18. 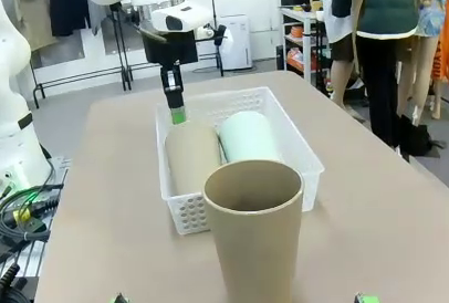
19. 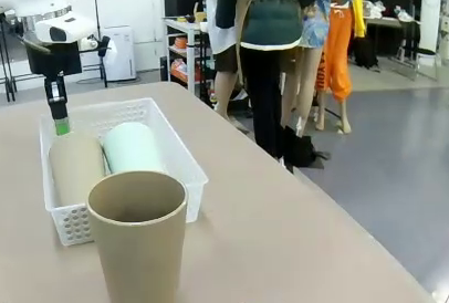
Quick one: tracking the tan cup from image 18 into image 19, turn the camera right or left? Left
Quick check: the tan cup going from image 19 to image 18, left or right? Right
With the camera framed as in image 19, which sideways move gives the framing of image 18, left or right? Left
